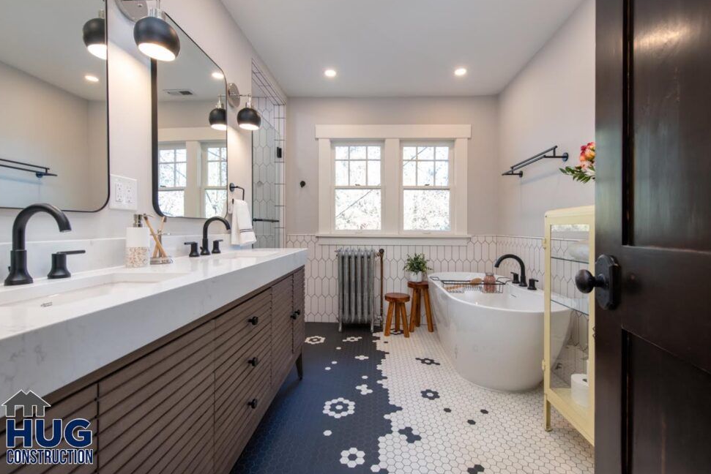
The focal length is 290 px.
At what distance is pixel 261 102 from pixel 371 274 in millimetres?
2049

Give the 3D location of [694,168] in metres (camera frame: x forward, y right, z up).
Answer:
(0.44, 0.53, 0.11)

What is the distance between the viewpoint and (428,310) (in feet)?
9.79

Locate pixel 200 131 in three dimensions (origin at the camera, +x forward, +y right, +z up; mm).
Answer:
(1687, -913, 624)

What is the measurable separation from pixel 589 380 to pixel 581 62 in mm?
1931

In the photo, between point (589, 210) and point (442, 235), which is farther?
point (442, 235)

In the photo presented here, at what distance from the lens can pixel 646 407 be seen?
54cm

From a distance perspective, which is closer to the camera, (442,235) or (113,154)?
(113,154)

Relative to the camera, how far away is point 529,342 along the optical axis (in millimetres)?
1760

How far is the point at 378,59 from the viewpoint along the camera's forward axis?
2.51 metres

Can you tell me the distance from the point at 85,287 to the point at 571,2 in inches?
119

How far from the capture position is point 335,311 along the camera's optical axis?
3.28 meters

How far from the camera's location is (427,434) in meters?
1.52

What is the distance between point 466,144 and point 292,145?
197 centimetres

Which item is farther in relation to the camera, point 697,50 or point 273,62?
point 273,62

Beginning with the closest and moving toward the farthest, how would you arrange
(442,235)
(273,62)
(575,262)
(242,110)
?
(575,262) < (242,110) < (273,62) < (442,235)

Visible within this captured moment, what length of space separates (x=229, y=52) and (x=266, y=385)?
217 cm

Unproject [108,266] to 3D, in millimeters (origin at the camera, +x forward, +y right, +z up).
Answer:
(1119, -954, -114)

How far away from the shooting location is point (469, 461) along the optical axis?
4.44ft

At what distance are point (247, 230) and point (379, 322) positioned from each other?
1795mm

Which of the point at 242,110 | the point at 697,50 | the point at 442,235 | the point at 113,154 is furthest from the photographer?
the point at 442,235

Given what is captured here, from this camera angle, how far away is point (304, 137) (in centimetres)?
325

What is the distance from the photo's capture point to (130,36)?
1.20 meters
